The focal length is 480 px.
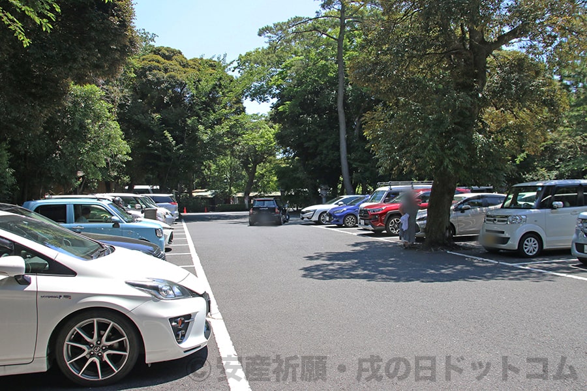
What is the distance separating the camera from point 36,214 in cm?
778

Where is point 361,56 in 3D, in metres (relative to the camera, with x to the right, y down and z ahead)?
(2.13, -4.39, 15.12)

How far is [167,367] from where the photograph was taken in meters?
4.90

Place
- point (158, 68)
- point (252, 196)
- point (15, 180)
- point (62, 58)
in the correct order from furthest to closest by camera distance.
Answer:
point (252, 196) → point (158, 68) → point (15, 180) → point (62, 58)

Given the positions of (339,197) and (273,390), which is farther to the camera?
(339,197)

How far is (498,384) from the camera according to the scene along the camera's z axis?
438cm

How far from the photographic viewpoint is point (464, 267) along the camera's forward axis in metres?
10.9

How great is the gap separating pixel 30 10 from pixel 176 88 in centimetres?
3156

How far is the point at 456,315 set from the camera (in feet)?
21.7

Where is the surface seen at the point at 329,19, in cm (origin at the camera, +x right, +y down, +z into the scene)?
(243, -1203, 3278)

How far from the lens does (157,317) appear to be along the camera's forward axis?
4.48 m

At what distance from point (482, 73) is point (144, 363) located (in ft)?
40.4

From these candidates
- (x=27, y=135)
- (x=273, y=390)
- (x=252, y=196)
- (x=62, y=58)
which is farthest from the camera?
(x=252, y=196)

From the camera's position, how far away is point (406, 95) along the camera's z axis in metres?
13.8

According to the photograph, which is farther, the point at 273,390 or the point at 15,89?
the point at 15,89

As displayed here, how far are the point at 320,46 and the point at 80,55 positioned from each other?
2468cm

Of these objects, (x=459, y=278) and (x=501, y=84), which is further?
(x=501, y=84)

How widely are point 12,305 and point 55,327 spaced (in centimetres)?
41

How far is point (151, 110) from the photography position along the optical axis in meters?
37.8

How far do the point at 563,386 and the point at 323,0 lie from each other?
29200 mm

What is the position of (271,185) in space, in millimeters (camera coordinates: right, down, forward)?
(-3150, -1457, 69062)

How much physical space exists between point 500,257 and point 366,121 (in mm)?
6142

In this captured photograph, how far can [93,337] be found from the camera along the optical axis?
4371mm
